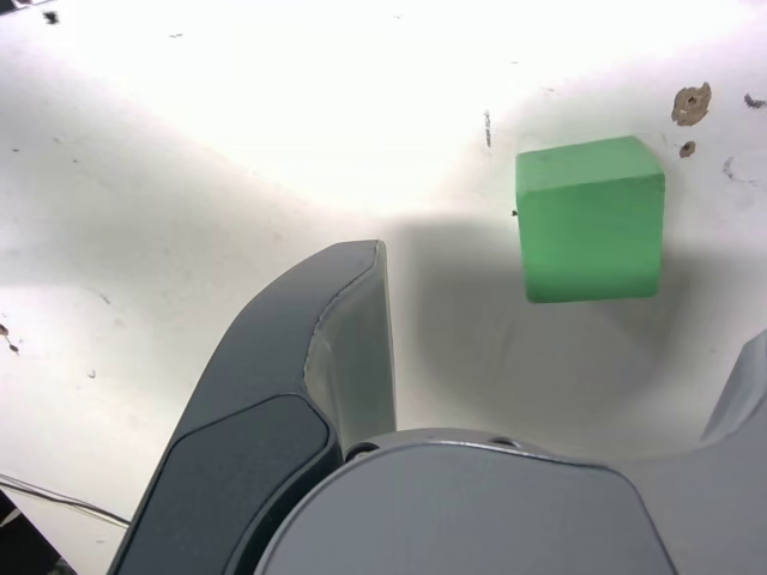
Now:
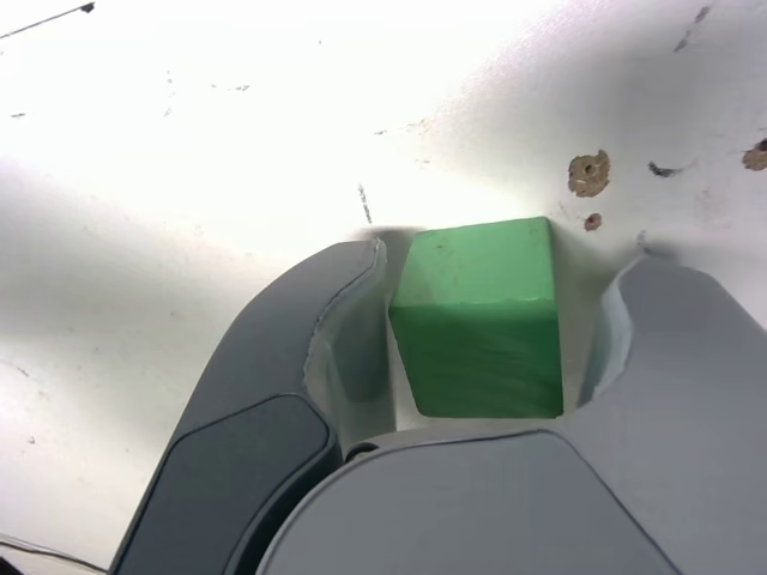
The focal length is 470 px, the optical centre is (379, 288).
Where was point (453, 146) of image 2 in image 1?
[577, 77]
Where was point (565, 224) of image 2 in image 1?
[662, 151]
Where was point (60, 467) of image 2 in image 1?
[114, 405]
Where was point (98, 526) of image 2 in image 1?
[137, 472]
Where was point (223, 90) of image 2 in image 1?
[380, 18]
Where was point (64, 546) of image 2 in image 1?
[93, 497]
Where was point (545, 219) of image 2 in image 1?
[648, 145]
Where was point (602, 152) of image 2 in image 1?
[706, 85]
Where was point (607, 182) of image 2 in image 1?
[705, 112]
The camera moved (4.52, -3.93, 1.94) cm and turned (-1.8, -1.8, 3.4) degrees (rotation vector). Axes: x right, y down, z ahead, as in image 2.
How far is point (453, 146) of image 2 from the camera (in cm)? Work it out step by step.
Same point in image 1: (577, 77)
Lens distortion: small
With the camera's turn undone = (577, 77) rotated by (1.8, 1.8, -3.4) degrees = (584, 44)
Shift in x = 584 - 453 = 131 px
Pixels from centre = 584 - 379 = 205 px
Depth = (focal length * move right - pixels from centre * move ahead) / shift = (470 * 4.52 - 205 * 1.94) / 131 = (2124.4 - 397.7) / 131 = 1726.7 / 131 = 13.2 cm
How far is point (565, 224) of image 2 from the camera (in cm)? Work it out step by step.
Same point in image 1: (662, 151)
Lens distortion: small
With the camera's turn undone = (662, 151) rotated by (1.8, 1.8, -3.4) degrees = (676, 114)
Shift in x = 676 - 565 = 111 px
Pixels from centre = 676 - 379 = 297 px
Depth = (focal length * move right - pixels from centre * move ahead) / shift = (470 * 4.52 - 297 * 1.94) / 111 = (2124.4 - 576.18) / 111 = 1548.22 / 111 = 13.9 cm
